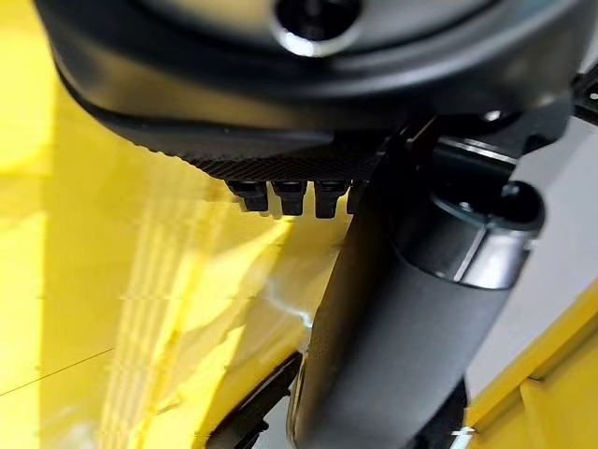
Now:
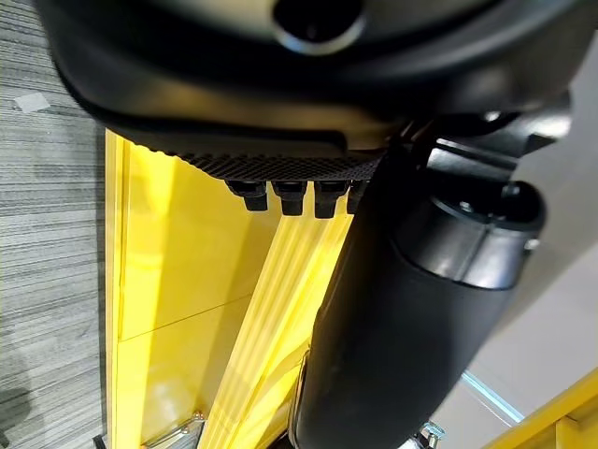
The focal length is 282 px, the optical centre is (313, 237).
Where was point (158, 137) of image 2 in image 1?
on the gripper
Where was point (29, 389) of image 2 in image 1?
out of view
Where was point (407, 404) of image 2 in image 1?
on the gripper
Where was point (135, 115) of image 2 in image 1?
on the gripper
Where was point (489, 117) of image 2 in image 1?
on the gripper
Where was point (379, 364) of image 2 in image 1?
on the gripper
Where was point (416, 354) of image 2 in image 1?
on the gripper
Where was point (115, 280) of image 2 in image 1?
out of view
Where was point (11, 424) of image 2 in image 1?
out of view
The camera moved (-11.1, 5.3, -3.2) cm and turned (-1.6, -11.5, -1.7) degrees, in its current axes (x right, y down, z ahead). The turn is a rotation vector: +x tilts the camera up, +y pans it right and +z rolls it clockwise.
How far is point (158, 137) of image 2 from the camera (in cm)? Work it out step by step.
Same point in image 1: it moves with the camera, so can't triangulate
Depth by eye ≈ 5.7 cm
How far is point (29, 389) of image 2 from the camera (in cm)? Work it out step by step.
Same point in image 1: out of view, so can't triangulate
Depth by eye ≈ 76.9 cm
